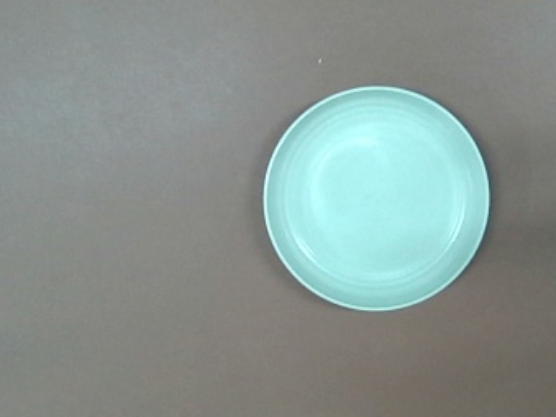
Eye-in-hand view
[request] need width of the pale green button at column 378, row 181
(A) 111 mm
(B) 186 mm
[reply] B
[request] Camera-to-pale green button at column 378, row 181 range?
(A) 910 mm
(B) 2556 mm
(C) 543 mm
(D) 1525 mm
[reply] C
